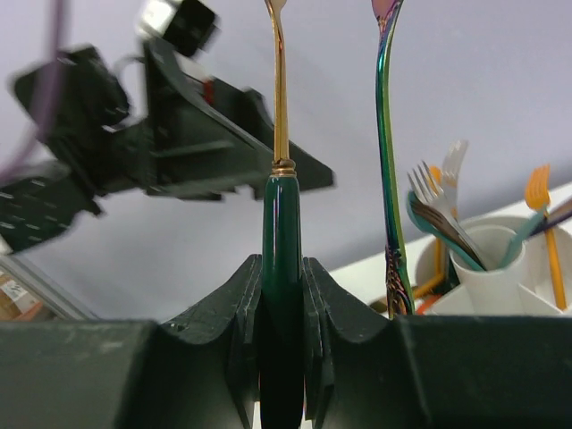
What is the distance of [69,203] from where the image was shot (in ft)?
0.917

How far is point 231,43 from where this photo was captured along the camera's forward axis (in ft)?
1.446

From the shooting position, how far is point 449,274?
1.218ft

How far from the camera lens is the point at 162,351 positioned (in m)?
0.032

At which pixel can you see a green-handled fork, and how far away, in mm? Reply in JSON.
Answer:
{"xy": [281, 214], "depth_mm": 103}

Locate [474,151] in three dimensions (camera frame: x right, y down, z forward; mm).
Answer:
(269, -88, 494)

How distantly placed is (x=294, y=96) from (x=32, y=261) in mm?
599

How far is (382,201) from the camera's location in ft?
1.805

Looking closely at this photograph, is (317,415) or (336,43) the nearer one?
(317,415)

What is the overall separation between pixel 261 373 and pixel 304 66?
0.426 metres

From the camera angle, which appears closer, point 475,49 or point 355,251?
point 475,49

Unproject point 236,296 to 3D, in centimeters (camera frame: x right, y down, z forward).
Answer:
(-1.3, 2.2, 9.4)

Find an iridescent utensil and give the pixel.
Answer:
(386, 179)

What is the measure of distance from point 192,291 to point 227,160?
1.793 ft

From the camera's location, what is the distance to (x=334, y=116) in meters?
0.483

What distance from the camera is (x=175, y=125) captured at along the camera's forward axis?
21.7 centimetres

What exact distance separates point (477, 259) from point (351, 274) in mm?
238

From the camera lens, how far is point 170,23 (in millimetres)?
256

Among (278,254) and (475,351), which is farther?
(278,254)
